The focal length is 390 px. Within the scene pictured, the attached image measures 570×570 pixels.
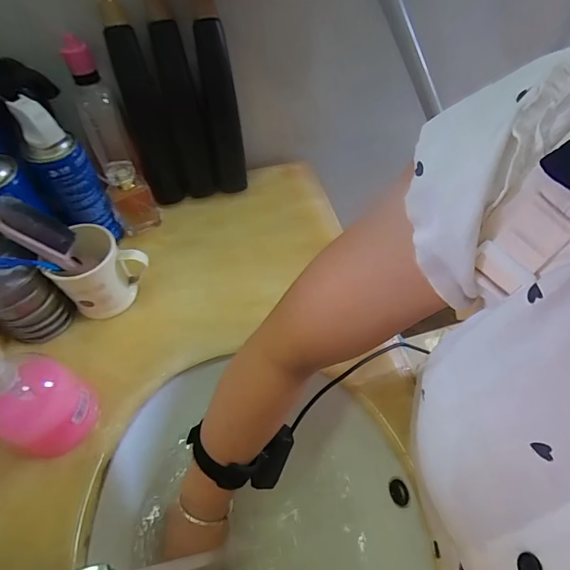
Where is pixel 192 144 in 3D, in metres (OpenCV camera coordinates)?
(-0.140, -0.212, 0.606)

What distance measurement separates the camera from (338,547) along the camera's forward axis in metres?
0.455

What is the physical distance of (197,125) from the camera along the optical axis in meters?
0.572

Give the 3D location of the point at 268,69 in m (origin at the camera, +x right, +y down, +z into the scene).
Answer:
(-0.021, -0.290, 0.536)

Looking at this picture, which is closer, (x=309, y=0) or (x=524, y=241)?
(x=524, y=241)

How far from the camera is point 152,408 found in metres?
0.507

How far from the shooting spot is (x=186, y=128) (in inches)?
22.56

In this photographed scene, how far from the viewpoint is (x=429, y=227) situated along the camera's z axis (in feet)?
0.708

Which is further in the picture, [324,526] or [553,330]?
[324,526]

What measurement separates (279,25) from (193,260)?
1.036 feet

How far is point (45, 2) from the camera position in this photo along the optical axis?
422 millimetres

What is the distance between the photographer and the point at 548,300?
174mm

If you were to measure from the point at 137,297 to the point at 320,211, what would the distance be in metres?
0.301

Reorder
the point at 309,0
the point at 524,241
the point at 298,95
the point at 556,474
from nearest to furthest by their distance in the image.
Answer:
the point at 556,474 → the point at 524,241 → the point at 309,0 → the point at 298,95

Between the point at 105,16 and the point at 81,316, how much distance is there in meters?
0.356

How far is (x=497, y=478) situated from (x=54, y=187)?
0.520 m

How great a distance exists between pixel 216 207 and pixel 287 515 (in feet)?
1.452

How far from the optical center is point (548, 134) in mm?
179

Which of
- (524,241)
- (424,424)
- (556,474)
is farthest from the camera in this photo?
(424,424)

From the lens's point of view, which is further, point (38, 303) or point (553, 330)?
point (38, 303)

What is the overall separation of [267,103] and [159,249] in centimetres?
26.2

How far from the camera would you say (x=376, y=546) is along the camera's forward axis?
45.5 centimetres

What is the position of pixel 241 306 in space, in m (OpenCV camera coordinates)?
(-0.057, 0.029, 0.528)
